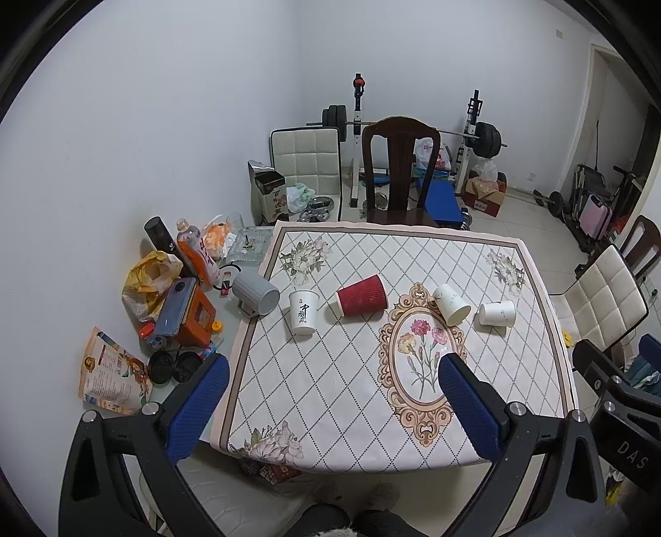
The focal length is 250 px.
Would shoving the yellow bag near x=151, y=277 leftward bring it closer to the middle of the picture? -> no
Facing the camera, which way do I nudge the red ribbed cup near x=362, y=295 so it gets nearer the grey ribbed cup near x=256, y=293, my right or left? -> right
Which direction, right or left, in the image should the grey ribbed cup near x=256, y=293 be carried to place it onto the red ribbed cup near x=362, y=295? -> right
